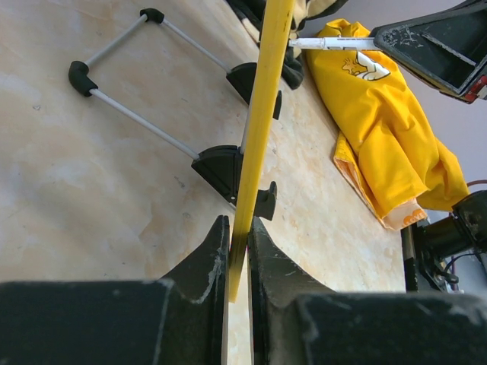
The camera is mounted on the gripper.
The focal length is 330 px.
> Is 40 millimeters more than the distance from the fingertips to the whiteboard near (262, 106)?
no
